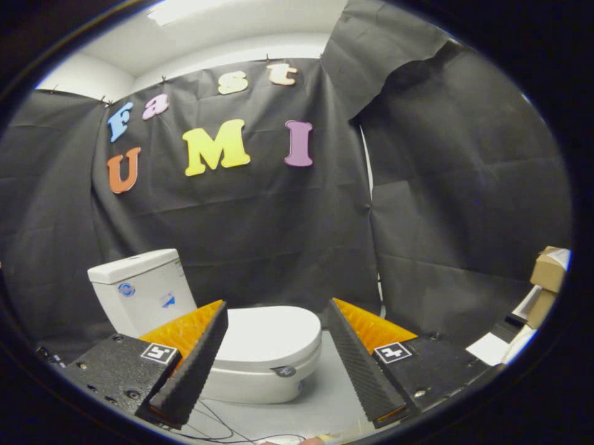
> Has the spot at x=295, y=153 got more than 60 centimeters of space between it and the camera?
yes
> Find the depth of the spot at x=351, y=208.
around 105.4 centimeters
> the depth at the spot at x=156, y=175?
around 100.5 centimeters
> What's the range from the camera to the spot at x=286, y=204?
around 112.6 centimeters
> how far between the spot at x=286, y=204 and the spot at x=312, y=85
around 94.8 centimeters
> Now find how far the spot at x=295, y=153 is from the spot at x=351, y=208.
around 46.6 centimeters
